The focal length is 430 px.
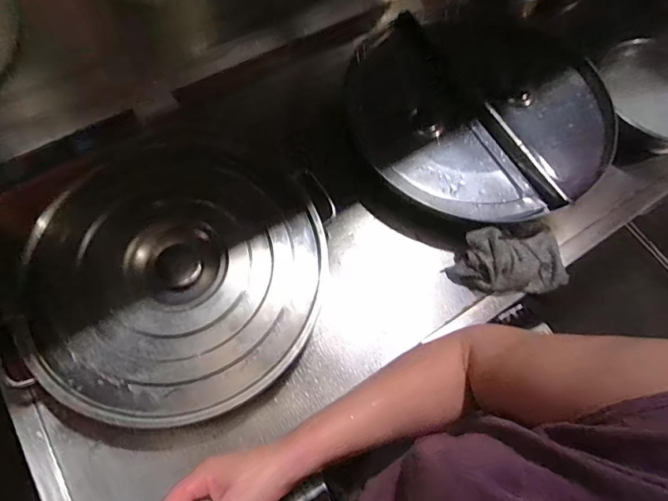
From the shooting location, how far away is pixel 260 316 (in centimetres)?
57.9

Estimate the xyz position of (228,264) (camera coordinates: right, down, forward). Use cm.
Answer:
(-14.9, 1.9, 60.1)

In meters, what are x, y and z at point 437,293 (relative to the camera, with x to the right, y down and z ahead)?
(0.161, 0.067, 0.665)

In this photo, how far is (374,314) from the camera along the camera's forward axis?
0.65 meters

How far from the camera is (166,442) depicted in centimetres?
55.5

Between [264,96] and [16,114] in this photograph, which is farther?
[264,96]

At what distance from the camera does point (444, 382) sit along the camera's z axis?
387 millimetres

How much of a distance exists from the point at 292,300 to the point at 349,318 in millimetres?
99

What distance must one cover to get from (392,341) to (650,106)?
72.3 cm

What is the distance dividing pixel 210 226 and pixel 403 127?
1.124ft

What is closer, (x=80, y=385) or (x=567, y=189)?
(x=80, y=385)

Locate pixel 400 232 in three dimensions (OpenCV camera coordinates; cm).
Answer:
(10.9, -2.9, 69.5)

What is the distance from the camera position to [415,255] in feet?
2.25

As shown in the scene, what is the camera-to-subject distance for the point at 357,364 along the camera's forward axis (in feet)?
2.02

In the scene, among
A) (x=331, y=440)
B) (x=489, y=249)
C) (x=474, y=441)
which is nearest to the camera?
(x=474, y=441)

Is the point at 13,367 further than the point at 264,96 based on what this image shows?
No

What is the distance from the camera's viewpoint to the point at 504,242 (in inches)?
25.35

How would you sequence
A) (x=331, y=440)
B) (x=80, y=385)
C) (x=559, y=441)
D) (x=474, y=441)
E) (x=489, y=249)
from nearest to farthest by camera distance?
(x=559, y=441)
(x=474, y=441)
(x=331, y=440)
(x=80, y=385)
(x=489, y=249)

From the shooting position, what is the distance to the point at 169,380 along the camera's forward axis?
0.53 m

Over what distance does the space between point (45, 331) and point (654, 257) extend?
1877 mm

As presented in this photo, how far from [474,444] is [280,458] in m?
0.16

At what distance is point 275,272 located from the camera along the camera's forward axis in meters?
0.60

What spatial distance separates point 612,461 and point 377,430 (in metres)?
0.20
